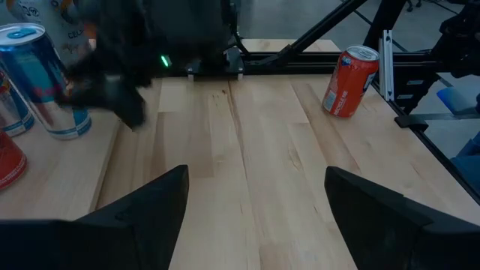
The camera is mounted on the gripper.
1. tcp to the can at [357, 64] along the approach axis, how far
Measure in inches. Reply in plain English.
Along the gripper's pointing direction, the can at [357, 64] lies ahead of the fingertips by 12.3 in.
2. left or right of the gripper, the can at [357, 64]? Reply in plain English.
Measured against the claw, the can at [357, 64] lies right.
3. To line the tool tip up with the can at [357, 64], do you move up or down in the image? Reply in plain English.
Going by the hand-eye camera, the hand must shift toward the can at [357, 64] up.
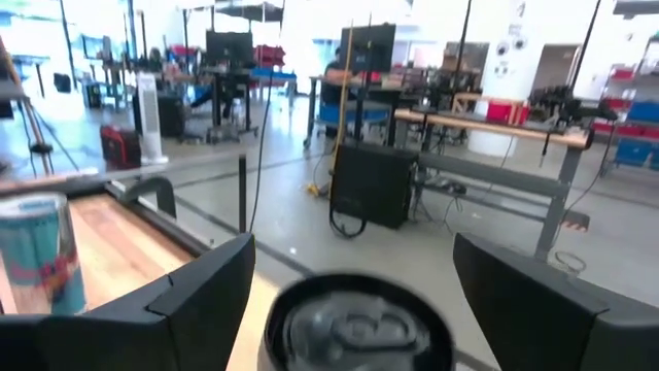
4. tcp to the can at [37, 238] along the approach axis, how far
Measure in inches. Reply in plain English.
Along the gripper's pointing direction, the can at [37, 238] lies ahead of the fingertips by 6.4 in.
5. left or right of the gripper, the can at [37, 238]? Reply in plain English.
Measured against the claw, the can at [37, 238] lies left.
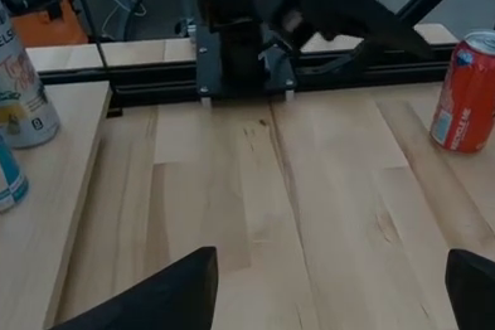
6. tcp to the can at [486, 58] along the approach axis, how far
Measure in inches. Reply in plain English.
Along the gripper's pointing direction, the can at [486, 58] lies ahead of the fingertips by 12.3 in.
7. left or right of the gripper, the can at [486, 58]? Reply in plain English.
Measured against the claw, the can at [486, 58] lies right.
